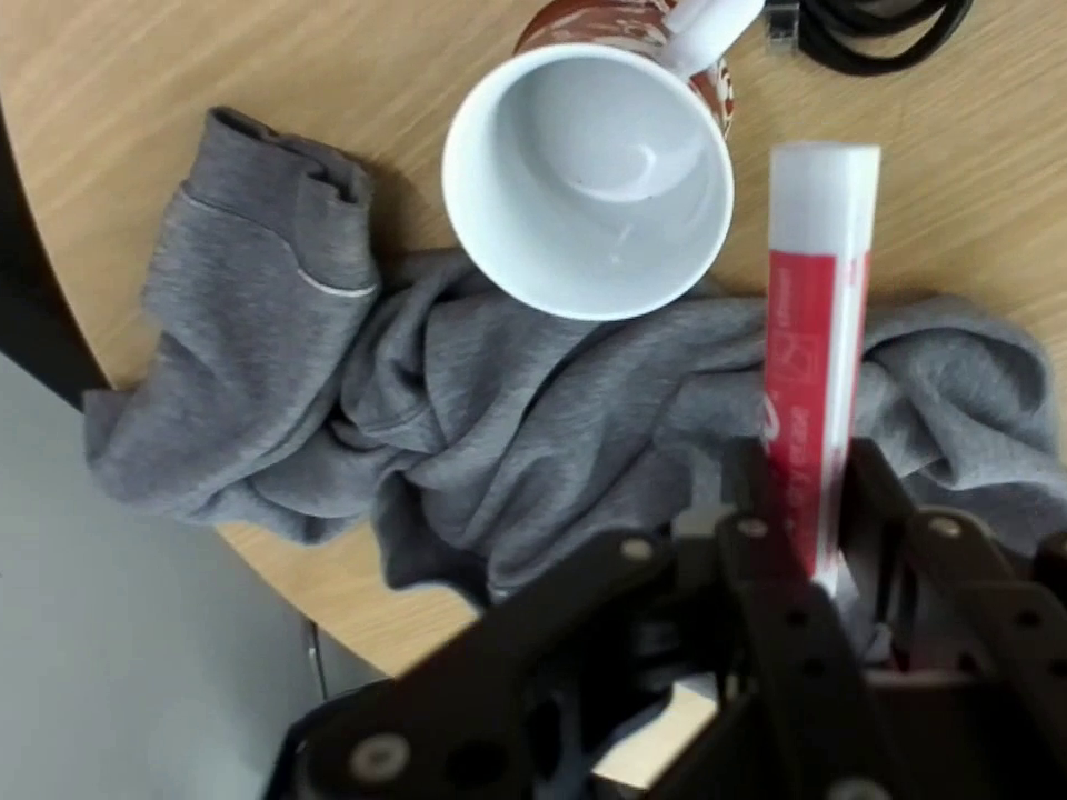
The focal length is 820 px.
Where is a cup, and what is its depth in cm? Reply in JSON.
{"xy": [587, 190], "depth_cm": 34.2}
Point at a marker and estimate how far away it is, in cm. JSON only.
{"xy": [804, 335], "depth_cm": 14.8}
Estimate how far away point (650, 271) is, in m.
0.293
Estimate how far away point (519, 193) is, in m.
0.310
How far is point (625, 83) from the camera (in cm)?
31.7
